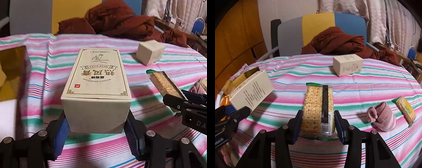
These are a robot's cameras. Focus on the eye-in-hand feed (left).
**the depth at the white block located at column 0, row 123? (in cm)**
11.5 centimeters, roughly.

**Given the open gold-lined box located at column 5, row 61 and the tall cream box located at column 96, row 85, return the one farther from the camera.**
It's the open gold-lined box.

**What is the true 3D distance from the open gold-lined box located at column 5, row 61 to point column 198, row 91? (in cm)**
47.3 centimeters

**In this picture, how far from the camera is point column 31, row 75? (in cm)**
22.9 centimeters or so.

**Point column 198, row 91 is how far from the camera? (in cm)**
I'd estimate 24.3 centimeters.

**Can you tell how far point column 98, row 89 is from the camera? (in cm)**
Around 9.9 centimeters.

**From where this photo was taken, how far away is point column 171, row 122? (in cm)**
I'd estimate 20.3 centimeters.

**Relative to the camera, is point column 68, row 161 nearer than point column 3, row 68?**
Yes

